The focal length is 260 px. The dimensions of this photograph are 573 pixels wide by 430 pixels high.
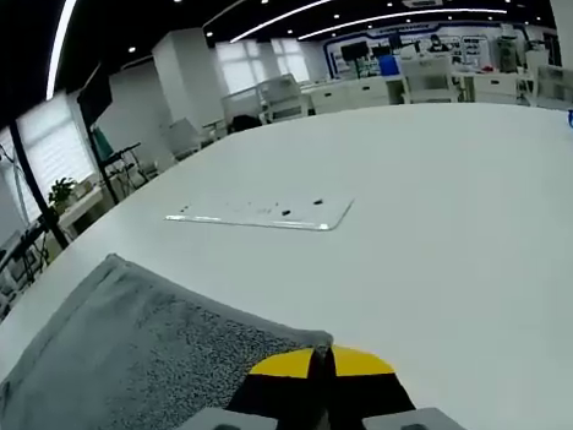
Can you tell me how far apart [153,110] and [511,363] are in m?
5.366

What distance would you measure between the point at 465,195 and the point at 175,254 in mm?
307

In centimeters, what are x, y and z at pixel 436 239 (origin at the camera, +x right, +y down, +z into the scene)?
(10.9, 1.7, 16.6)

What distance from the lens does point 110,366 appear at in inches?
5.79

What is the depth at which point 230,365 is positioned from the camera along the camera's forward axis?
119 millimetres

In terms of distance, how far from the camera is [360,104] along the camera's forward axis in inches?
88.87

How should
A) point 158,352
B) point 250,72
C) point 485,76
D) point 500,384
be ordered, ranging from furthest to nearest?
point 250,72 → point 485,76 → point 158,352 → point 500,384

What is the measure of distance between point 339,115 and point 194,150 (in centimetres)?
285.5

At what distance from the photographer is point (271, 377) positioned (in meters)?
0.077

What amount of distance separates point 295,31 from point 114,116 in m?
4.764

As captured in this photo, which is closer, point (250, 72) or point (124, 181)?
point (124, 181)

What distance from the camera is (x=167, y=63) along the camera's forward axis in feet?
11.792

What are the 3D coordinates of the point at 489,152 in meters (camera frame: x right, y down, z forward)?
(0.263, -0.089, 0.258)

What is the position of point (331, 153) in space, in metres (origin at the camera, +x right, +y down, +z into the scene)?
(0.070, -0.098, 0.401)

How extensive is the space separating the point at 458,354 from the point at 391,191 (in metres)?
0.180

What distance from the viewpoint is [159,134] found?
4350 millimetres

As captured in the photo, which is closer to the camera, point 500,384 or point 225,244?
point 500,384

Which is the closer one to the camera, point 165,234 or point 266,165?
point 165,234

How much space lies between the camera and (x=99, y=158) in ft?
4.914

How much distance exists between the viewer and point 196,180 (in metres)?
0.535

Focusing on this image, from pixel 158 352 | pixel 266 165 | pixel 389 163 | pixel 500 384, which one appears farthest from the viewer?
pixel 266 165

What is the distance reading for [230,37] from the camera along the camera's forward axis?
4.844m

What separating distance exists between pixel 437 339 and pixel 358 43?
6.086 metres
